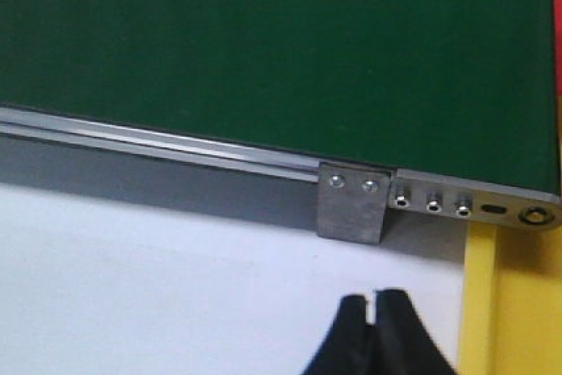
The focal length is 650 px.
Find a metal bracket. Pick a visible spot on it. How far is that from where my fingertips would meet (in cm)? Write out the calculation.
Where the fingertips would meet: pixel (388, 344), depth ≈ 11.7 cm
Metal bracket: pixel (352, 191), depth ≈ 29.9 cm
Ahead = object depth - fingertip depth = 29.9 - 11.7 = 18.2 cm
Right of the fingertips ≈ -1.2 cm
Down from the fingertips ≈ -2.0 cm
Distance = √(ahead² + right² + down²) = √(18.2² + (-1.2)² + (-2.0)²) = 18.3 cm
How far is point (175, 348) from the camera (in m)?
0.307
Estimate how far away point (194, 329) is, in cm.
31.2
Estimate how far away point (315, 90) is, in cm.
30.7
